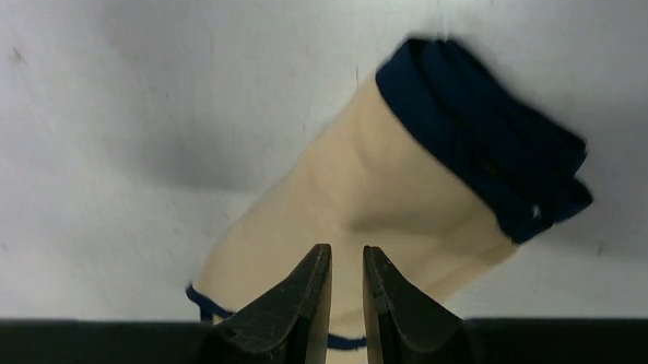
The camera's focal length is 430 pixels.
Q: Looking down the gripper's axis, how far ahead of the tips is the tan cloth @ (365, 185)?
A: 2.7 centimetres
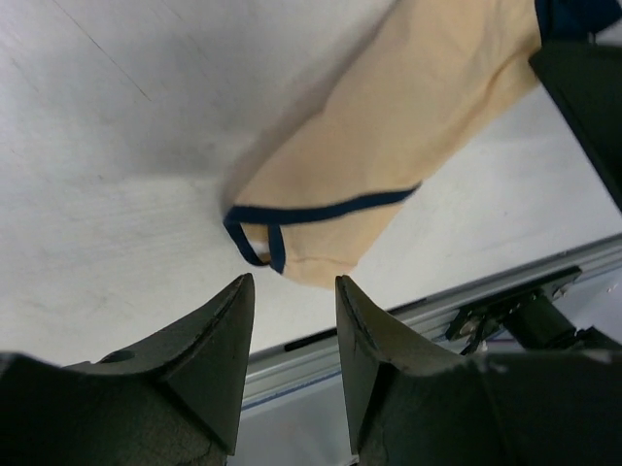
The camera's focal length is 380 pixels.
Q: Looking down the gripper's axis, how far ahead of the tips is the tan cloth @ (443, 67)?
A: 9.1 centimetres
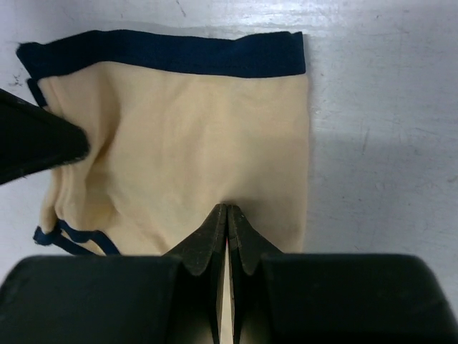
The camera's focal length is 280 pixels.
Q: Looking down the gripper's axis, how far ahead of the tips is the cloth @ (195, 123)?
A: 2.1 centimetres
